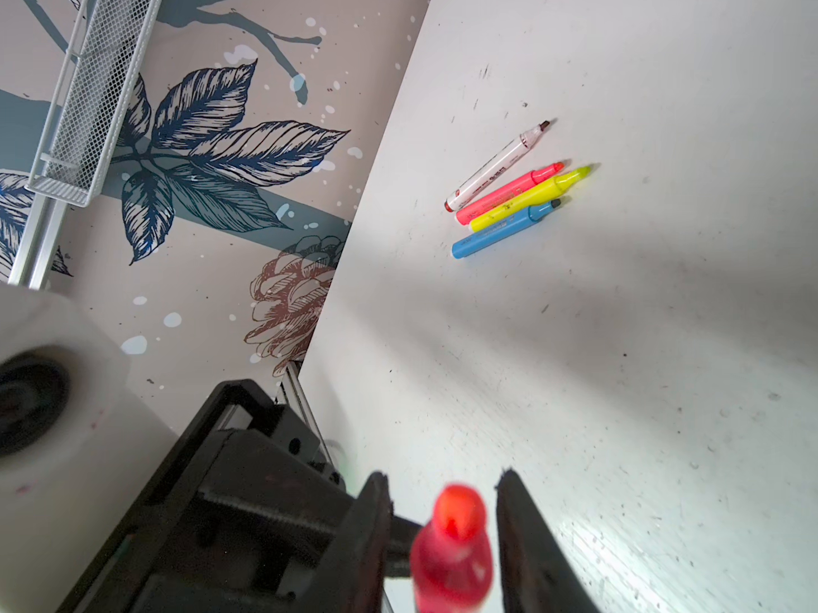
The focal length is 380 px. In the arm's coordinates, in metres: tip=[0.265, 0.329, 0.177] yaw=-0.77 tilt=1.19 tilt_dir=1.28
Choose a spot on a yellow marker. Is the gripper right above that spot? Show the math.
Yellow marker: pixel (553, 187)
Spot straight below the gripper: (687, 488)
Error right in the picture ≈ -0.032 m
Error up in the picture ≈ 0.194 m
Picture right, in the arm's axes = (cos(yaw), sin(yaw)) = (cos(-0.77), sin(-0.77)) = (0.718, -0.696)
Picture up, in the arm's axes = (-sin(yaw), cos(yaw)) = (0.696, 0.718)
Move = error right × picture right + error up × picture up = -0.032 × (0.718, -0.696) + 0.194 × (0.696, 0.718) = (0.112, 0.162) m
Target = tip + move = (0.265, 0.329) + (0.112, 0.162) = (0.377, 0.491) m
Distance to move = √(0.112² + 0.162²) = 0.197 m
Lined up (within 0.02 m)? 0.197 ≥ 0.02, so no
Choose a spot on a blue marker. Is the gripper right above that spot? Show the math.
Blue marker: pixel (531, 215)
Spot straight below the gripper: (687, 488)
Error right in the picture ≈ -0.056 m
Error up in the picture ≈ 0.183 m
Picture right, in the arm's axes = (cos(yaw), sin(yaw)) = (cos(-0.77), sin(-0.77)) = (0.718, -0.696)
Picture up, in the arm's axes = (-sin(yaw), cos(yaw)) = (0.696, 0.718)
Move = error right × picture right + error up × picture up = -0.056 × (0.718, -0.696) + 0.183 × (0.696, 0.718) = (0.087, 0.170) m
Target = tip + move = (0.265, 0.329) + (0.087, 0.170) = (0.352, 0.499) m
Distance to move = √(0.087² + 0.170²) = 0.191 m
Lined up (within 0.02 m)? 0.191 ≥ 0.02, so no
